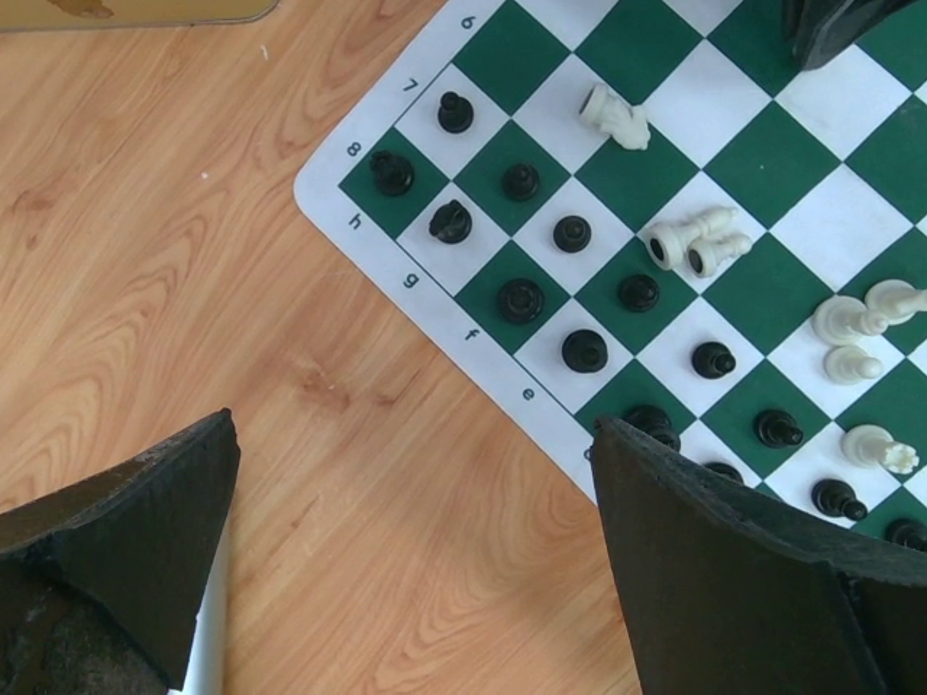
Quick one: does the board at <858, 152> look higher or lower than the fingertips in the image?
Higher
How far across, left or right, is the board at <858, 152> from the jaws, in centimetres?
Right by 17.6 cm
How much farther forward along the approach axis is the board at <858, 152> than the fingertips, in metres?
Roughly 0.138 m
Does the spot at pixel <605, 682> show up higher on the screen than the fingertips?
No
